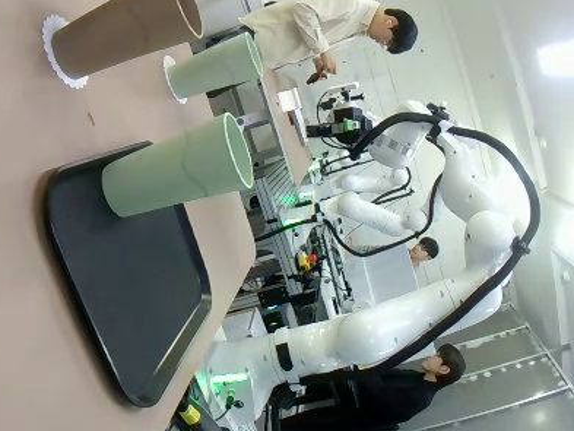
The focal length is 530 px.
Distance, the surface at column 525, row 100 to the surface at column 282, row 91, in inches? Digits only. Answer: 91.2
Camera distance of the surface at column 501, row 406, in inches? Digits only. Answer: 152.3
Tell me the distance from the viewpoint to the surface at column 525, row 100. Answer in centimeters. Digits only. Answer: 393.1
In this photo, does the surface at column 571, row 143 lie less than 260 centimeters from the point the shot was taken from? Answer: No.
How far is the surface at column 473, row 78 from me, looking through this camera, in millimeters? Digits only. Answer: 5042
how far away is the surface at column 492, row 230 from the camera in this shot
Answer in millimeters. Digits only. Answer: 999
